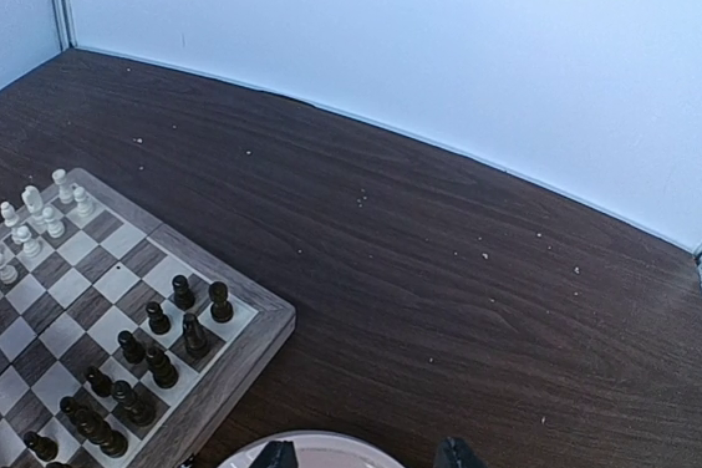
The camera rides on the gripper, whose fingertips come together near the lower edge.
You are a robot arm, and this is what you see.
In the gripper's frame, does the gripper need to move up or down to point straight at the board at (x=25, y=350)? Down
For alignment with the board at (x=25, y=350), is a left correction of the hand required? Yes
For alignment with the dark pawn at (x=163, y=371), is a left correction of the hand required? Yes
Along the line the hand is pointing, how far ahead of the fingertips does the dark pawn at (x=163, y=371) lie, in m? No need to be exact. 0.12 m
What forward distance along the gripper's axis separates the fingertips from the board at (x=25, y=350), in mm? 116 mm
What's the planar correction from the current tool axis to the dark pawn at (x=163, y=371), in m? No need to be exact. Left 0.12 m and down 0.08 m
